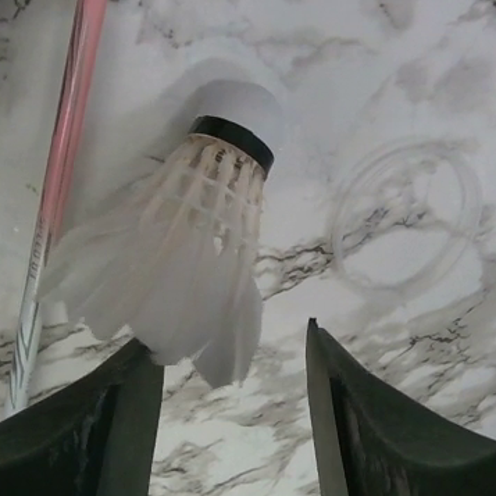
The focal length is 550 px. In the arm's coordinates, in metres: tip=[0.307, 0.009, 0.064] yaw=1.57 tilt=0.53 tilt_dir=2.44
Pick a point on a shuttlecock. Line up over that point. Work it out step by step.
Shuttlecock: at (160, 266)
Going straight down, the gripper lands at: (184, 261)
Offset right in the picture ≈ -0.019 m
Offset up in the picture ≈ 0.031 m
Picture right, in the arm's axes = (cos(yaw), sin(yaw)) = (cos(1.57), sin(1.57)) = (0.001, 1.000)
Picture up, in the arm's axes = (-sin(yaw), cos(yaw)) = (-1.000, 0.001)
Move = offset right × picture right + offset up × picture up = -0.019 × (0.001, 1.000) + 0.031 × (-1.000, 0.001) = (-0.031, -0.019) m
Target = tip + move = (0.307, 0.009) + (-0.031, -0.019) = (0.276, -0.010) m
Length of the move = √((-0.031)² + (-0.019)²) = 0.036 m
Already lined up (within 0.02 m)? 0.036 ≥ 0.02, so no
